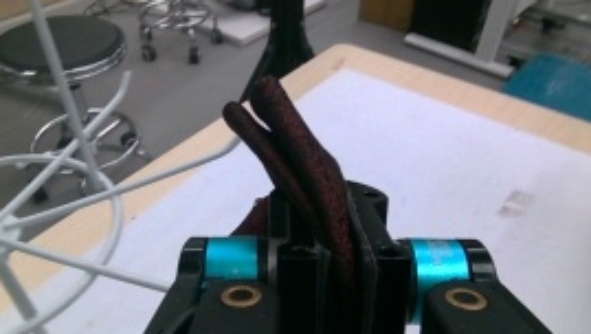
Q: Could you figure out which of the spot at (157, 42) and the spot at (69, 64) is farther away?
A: The spot at (157, 42).
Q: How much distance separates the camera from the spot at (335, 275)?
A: 0.09 metres.
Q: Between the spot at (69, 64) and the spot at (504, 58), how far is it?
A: 1.82 metres.
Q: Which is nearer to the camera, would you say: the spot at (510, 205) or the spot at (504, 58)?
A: The spot at (510, 205).
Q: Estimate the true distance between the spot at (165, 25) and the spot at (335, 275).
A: 2.18 metres.
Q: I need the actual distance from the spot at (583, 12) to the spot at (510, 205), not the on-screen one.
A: 2.69 metres.
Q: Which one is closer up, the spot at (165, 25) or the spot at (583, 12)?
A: The spot at (165, 25).
